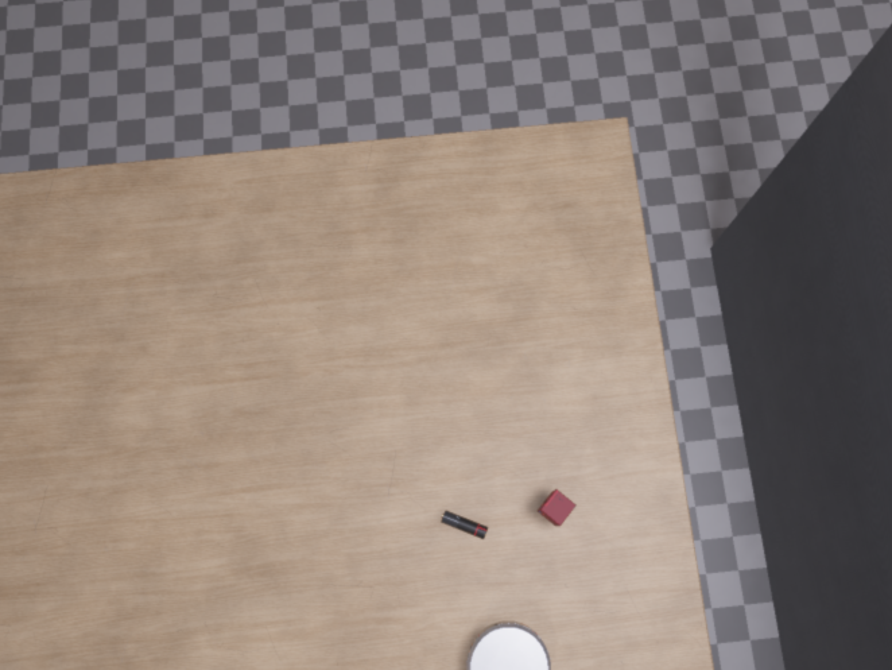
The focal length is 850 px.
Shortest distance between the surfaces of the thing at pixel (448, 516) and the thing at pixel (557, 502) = 5.5 centimeters
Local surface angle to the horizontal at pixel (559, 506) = 0 degrees
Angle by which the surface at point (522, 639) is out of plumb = 89 degrees
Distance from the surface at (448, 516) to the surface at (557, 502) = 12.3 centimeters
